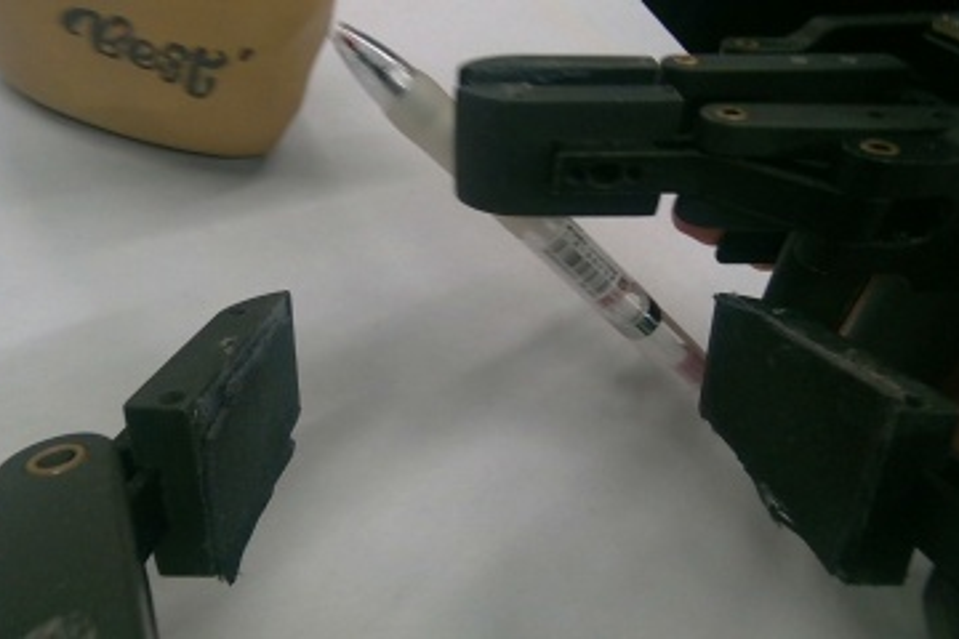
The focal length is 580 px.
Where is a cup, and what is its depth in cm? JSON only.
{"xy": [182, 73], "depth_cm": 13.6}
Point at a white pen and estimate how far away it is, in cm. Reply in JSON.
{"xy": [416, 105], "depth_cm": 11.0}
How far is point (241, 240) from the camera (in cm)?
15.7
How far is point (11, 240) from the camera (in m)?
0.129
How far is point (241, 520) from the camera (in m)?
0.077
